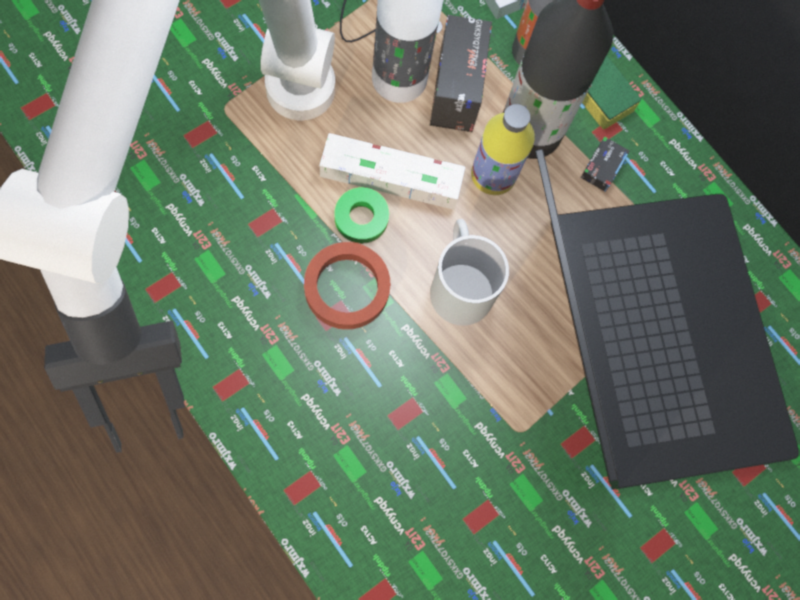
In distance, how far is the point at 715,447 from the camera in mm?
1114

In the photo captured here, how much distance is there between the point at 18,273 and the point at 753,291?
1.341m

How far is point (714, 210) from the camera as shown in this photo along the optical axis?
3.956ft

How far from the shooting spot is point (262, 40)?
124.8cm

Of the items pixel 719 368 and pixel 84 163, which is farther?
pixel 719 368

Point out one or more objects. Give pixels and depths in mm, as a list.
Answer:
- sponge (610,96): 1223 mm

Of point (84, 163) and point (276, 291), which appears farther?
point (276, 291)

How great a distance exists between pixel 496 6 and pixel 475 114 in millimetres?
190

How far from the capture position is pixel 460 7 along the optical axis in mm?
1285

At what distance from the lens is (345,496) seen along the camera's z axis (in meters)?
1.080

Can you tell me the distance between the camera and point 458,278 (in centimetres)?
116.2

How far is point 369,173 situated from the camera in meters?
1.159

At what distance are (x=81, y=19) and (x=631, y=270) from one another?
2.646ft

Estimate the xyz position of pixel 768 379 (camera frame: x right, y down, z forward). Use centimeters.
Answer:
(46.1, 9.9, 114.4)

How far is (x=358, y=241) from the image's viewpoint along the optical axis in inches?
45.77

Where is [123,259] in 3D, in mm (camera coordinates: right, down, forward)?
(-346, -51, 1144)

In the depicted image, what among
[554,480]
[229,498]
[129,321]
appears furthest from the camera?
[229,498]

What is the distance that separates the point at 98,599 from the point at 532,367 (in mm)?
958
